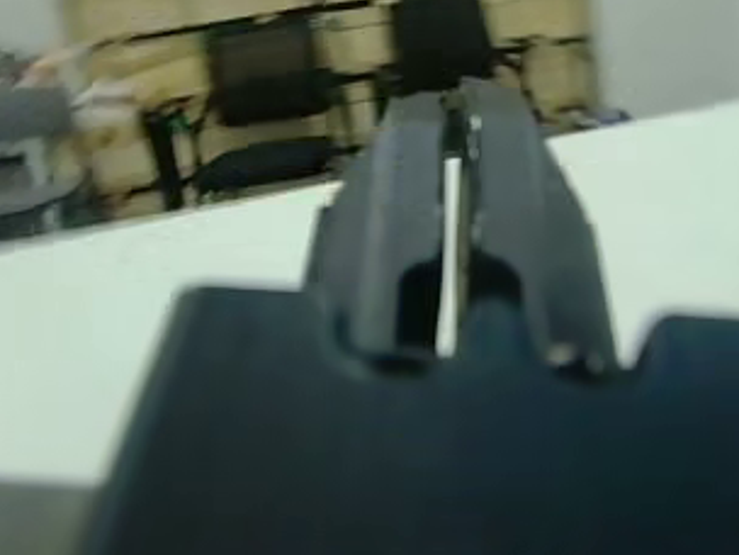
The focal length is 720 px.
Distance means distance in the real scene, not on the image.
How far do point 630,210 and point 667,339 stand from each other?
449 millimetres

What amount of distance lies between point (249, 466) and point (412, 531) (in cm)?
1.2

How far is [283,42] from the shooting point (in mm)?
2687

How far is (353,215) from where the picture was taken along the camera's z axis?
82 mm

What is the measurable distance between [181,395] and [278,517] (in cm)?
1.2

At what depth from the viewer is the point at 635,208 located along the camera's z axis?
481mm

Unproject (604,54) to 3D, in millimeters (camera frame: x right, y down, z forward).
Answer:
(979, -924, 2834)

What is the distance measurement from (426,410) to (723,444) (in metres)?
0.022

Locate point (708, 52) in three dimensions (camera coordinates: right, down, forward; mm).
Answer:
(1356, -891, 2671)

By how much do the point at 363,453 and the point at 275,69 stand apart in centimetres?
278.2

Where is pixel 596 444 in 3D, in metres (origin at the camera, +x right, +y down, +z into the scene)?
(0.017, 0.012, 0.053)

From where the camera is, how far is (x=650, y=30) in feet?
8.802

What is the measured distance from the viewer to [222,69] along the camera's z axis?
2689 mm

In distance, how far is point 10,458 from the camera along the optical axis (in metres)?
0.348

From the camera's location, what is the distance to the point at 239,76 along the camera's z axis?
268.9 centimetres

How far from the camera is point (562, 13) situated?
290.6 cm

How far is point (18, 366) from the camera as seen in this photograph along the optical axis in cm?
43.6
